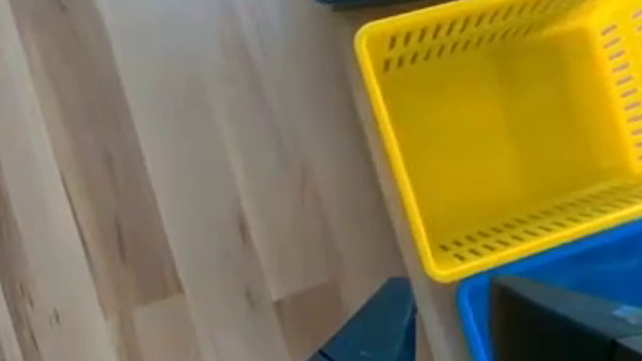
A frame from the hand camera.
I want to know how far the surface at 459,276 is from the camera. I need it in cm.
Answer:
24.3 cm
What distance separates the surface at 193,207 from the camera (cm)?
Answer:
34.3 cm
Could you estimate how far the surface at 321,243 is from the camera (cm)?
Answer:
34.6 cm
Report the depth value at the surface at 104,133. I need it in cm.
Answer:
34.4 cm
Tell me how far into the scene the surface at 341,247 sits, measured from the camera. I need it in cm.
Answer:
34.7 cm
The surface at 256,93 and the surface at 532,218: which of them is farther from the lens?
Answer:
The surface at 256,93
